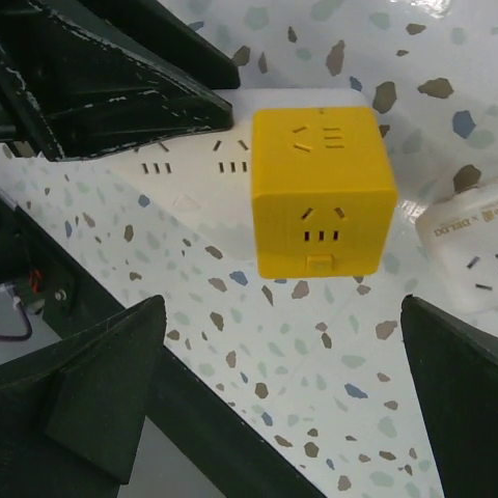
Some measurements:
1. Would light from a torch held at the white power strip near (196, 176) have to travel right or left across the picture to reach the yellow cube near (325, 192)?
right
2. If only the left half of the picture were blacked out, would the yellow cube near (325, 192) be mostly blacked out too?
no
